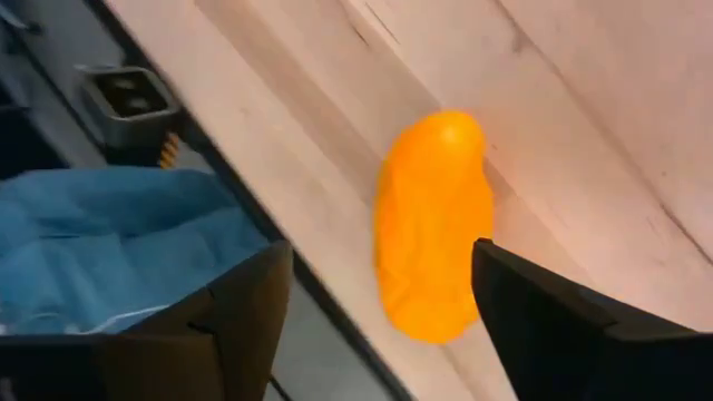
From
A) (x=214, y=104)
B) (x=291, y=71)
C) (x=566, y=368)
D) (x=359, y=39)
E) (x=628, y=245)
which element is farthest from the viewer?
(x=214, y=104)

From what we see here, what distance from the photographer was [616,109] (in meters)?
0.141

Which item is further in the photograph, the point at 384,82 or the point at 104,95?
the point at 104,95

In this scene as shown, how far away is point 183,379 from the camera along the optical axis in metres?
0.050

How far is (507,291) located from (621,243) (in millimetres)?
106

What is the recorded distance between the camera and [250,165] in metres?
0.258

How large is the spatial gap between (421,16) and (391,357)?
0.211m

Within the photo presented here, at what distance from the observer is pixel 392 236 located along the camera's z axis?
0.545 feet

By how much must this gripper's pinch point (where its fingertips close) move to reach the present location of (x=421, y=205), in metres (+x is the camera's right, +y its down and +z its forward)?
(0.017, -0.017, 0.045)

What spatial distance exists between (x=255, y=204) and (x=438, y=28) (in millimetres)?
173

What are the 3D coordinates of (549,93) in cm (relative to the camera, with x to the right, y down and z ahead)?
(8.1, -4.5, 15.0)

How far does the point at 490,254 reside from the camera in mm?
93

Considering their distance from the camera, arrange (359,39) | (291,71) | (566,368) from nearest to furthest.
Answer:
1. (566,368)
2. (359,39)
3. (291,71)

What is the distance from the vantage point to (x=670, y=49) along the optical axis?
0.127 meters

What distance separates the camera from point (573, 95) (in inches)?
5.76

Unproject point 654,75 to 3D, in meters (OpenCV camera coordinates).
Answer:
(0.110, -0.046, 0.132)

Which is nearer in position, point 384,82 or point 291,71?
point 384,82

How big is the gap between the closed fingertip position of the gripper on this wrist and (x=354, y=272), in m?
0.136

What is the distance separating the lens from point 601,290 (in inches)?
6.55

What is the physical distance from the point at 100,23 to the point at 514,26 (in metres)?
0.321

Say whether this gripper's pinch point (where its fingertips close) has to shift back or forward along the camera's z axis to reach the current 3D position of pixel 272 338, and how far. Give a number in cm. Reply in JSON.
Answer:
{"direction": "back", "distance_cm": 2.2}

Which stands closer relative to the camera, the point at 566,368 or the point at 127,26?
the point at 566,368

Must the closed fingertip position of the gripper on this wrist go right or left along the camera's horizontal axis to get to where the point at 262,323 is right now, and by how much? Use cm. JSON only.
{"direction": "left", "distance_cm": 3.1}

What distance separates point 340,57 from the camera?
0.637 feet

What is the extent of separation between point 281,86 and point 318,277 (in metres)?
0.132

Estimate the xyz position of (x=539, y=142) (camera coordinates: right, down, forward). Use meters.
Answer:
(0.081, -0.026, 0.158)

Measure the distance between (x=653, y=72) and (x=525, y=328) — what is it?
116 mm
